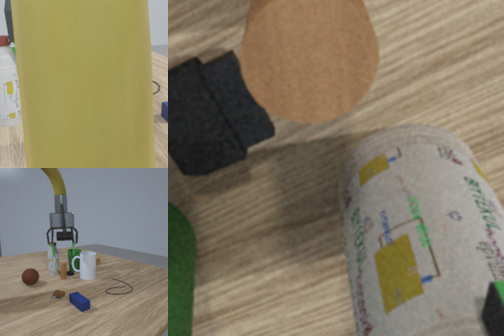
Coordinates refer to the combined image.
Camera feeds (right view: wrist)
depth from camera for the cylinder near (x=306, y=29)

11.2 centimetres

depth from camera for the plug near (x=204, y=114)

18.6 centimetres

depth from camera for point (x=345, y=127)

20.6 centimetres

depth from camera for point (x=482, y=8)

18.9 centimetres

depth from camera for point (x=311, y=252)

23.3 centimetres

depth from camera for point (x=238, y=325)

25.1 centimetres

